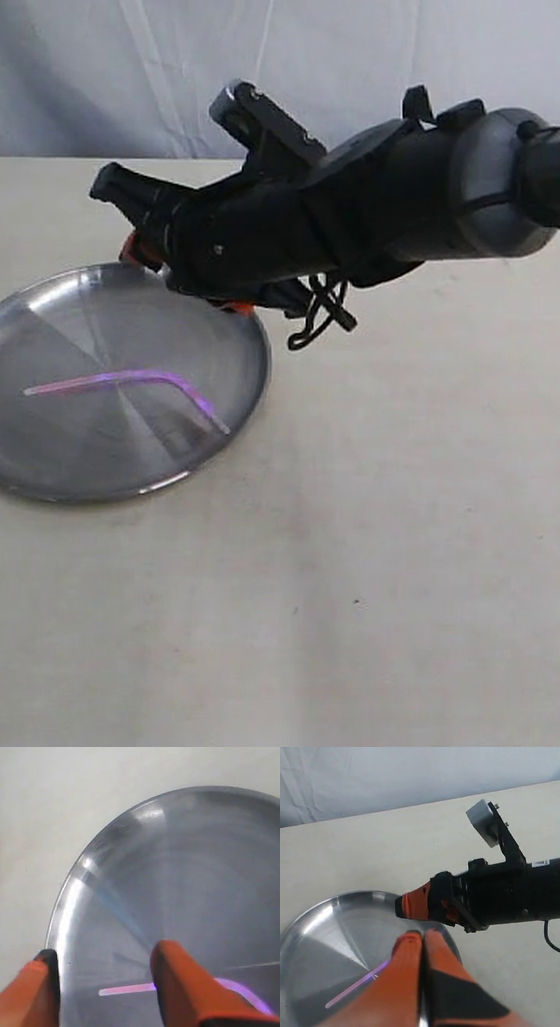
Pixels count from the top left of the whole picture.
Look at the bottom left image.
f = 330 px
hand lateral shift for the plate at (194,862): 6 centimetres to the right
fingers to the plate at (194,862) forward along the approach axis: 12 centimetres
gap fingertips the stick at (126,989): 15 centimetres
